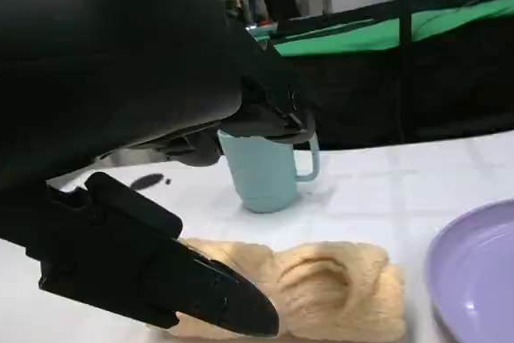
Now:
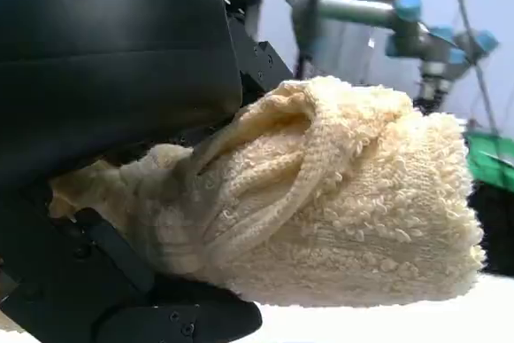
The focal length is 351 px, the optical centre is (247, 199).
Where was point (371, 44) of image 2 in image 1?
out of view
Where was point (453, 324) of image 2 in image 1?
out of view
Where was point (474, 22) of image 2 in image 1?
out of view
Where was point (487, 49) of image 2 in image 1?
out of view
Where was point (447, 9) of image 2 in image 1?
out of view
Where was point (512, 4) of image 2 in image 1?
out of view
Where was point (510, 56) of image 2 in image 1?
out of view
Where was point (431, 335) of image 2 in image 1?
out of view
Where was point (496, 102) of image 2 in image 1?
out of view
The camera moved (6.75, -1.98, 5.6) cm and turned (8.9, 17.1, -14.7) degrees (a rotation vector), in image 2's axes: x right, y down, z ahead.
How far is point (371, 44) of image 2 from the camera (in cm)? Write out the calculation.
Same point in image 1: out of view, so can't triangulate
Depth ≈ 171.4 cm
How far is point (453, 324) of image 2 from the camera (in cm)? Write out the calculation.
Same point in image 1: out of view, so can't triangulate
Depth ≈ 35.2 cm
